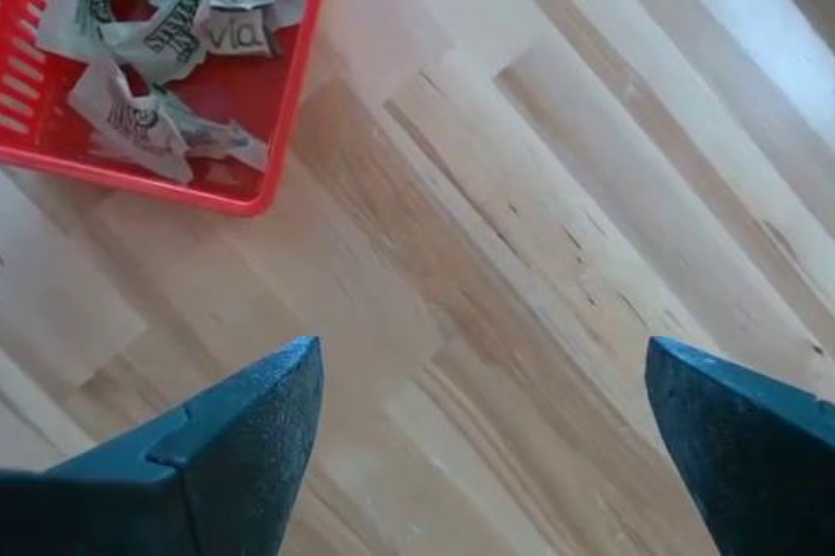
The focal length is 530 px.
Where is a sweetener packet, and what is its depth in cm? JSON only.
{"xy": [133, 125], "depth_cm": 20.1}
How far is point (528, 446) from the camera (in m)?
0.233
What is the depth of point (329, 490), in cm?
21.6
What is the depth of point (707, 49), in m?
0.263
